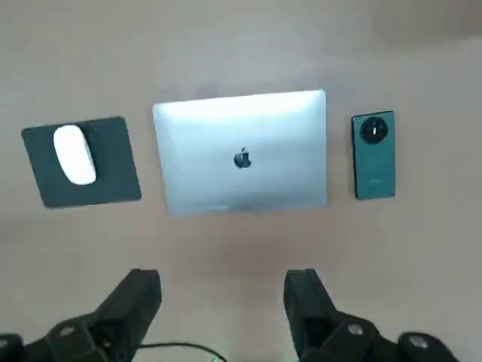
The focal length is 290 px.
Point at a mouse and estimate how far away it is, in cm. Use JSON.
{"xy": [72, 150], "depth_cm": 53.5}
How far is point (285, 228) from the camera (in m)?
0.58
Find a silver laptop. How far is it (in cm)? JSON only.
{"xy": [250, 152], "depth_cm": 53.5}
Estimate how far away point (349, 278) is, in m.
0.60
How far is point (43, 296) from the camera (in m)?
0.65
